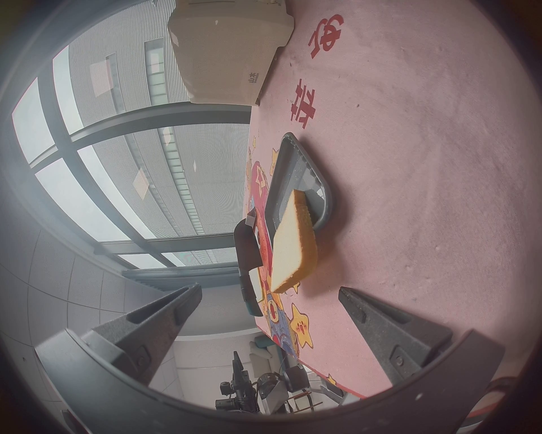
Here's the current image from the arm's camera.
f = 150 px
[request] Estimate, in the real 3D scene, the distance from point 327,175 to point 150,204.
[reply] ~57.5 in
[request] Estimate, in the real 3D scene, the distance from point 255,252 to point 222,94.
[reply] ~15.1 in
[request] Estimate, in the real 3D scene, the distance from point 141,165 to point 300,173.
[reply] ~44.4 in
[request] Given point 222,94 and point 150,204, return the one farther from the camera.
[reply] point 150,204
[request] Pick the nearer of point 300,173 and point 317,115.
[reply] point 317,115
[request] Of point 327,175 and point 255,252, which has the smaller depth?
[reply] point 327,175
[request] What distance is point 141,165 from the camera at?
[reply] ~29.8 in
